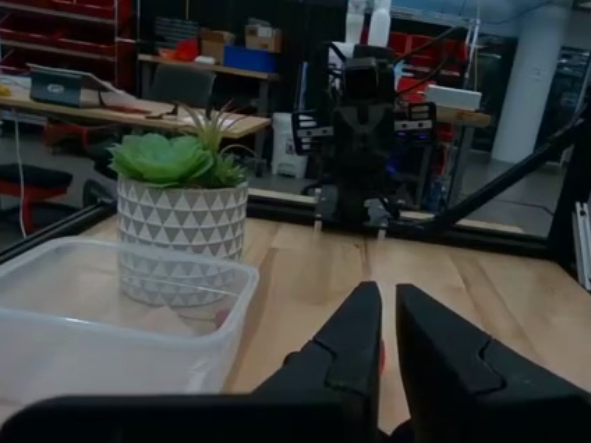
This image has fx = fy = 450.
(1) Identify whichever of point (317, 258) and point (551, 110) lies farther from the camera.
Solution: Looks like point (551, 110).
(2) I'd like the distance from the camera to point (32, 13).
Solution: I'd say 4.79 meters.
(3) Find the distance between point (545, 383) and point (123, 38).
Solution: ~5.47 meters
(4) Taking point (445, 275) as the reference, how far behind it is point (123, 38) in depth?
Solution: Something like 4.23 meters.
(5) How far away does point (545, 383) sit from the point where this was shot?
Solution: 0.06 meters or so.
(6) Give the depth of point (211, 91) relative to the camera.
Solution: Roughly 2.96 meters.
